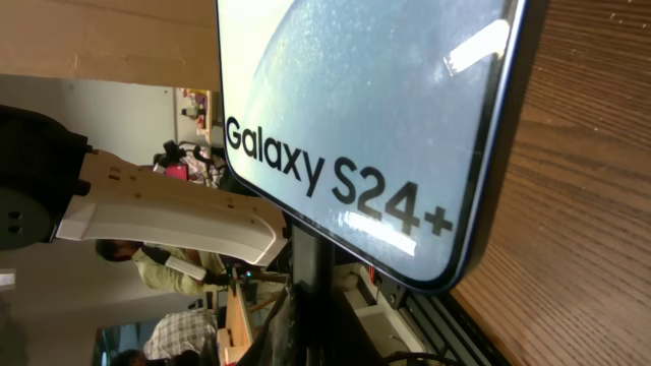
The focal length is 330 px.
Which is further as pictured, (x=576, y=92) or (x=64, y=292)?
(x=64, y=292)

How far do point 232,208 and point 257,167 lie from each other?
253 mm

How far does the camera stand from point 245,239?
340 mm

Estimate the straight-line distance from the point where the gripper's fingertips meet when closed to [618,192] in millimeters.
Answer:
230

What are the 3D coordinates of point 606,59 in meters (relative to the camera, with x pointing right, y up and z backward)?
(0.189, 0.081, -0.218)

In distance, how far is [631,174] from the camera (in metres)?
0.21

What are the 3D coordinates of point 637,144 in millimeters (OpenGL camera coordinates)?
(197, 23, -205)

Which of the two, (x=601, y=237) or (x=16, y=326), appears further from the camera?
(x=16, y=326)

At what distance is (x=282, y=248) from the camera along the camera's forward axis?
36.3 cm

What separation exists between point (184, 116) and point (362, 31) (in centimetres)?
399.4

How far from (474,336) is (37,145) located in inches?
15.87

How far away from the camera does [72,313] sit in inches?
149.35

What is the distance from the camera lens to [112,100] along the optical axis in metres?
3.39

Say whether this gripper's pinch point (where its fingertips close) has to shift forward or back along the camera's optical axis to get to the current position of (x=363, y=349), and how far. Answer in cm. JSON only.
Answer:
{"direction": "back", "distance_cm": 3.2}

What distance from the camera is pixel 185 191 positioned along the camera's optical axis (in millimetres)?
305

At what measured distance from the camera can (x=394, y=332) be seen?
1.335 feet

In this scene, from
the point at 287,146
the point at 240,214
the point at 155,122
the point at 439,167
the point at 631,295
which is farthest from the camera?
the point at 155,122

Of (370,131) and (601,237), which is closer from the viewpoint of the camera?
(370,131)

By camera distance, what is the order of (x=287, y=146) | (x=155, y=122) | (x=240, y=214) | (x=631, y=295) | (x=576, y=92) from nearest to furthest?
1. (x=287, y=146)
2. (x=631, y=295)
3. (x=576, y=92)
4. (x=240, y=214)
5. (x=155, y=122)

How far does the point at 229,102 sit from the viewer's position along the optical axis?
0.09 meters

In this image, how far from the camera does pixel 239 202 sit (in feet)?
1.10

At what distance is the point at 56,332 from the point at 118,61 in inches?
177.31

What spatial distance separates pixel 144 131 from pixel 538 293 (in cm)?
395.1

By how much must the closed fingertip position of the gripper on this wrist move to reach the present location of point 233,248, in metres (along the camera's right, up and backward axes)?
(-0.092, -0.034, -0.245)

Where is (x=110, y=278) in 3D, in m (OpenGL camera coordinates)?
(-2.509, -1.144, -3.870)

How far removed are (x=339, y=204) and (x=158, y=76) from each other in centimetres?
80.1

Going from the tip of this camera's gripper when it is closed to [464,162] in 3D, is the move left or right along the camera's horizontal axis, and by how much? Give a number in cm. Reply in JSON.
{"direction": "right", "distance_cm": 2.1}
